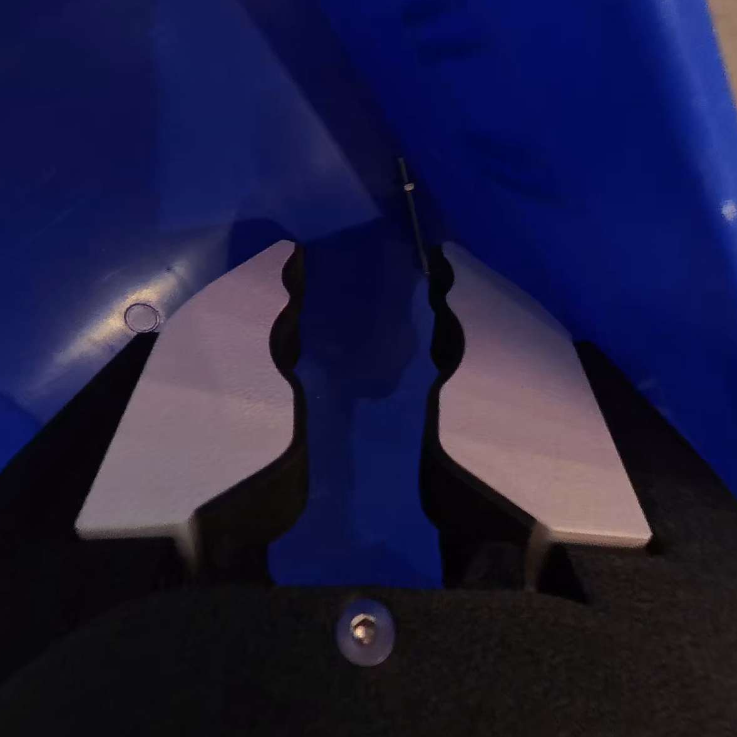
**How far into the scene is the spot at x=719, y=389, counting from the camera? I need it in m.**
0.068 m

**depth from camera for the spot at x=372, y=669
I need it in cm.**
5.3 cm

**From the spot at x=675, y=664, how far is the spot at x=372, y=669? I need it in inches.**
1.1 in

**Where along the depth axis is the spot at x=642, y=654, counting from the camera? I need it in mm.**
54 mm

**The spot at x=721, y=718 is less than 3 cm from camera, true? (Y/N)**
N

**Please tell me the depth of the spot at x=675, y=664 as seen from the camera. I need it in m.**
0.054 m

